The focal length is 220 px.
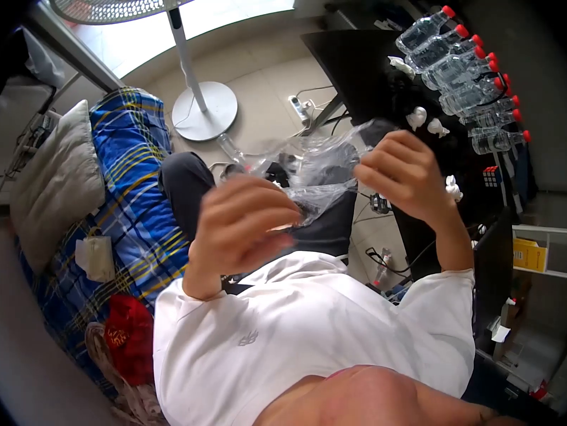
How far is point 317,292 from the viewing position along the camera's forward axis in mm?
454

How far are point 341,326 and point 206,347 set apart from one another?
22.1cm

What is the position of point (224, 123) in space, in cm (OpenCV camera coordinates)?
(-30.5, -46.7, 103.9)

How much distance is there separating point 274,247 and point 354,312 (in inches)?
10.77

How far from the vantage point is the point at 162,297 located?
13.51 inches

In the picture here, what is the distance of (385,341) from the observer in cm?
25.6

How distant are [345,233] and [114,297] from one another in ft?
2.586

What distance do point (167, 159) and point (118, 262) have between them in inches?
15.35

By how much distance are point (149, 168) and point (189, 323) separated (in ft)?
1.598

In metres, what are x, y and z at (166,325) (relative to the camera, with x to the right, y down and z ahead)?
(-0.198, 0.184, 0.292)

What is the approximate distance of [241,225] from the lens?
0.178 meters

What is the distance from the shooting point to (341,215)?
1.977 feet

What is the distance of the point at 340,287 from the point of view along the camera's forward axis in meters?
0.463

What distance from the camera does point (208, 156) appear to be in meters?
1.050

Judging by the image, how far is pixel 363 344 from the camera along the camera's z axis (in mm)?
257

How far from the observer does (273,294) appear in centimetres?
45.1

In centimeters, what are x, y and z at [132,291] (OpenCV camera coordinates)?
(-49.5, 24.6, 54.9)
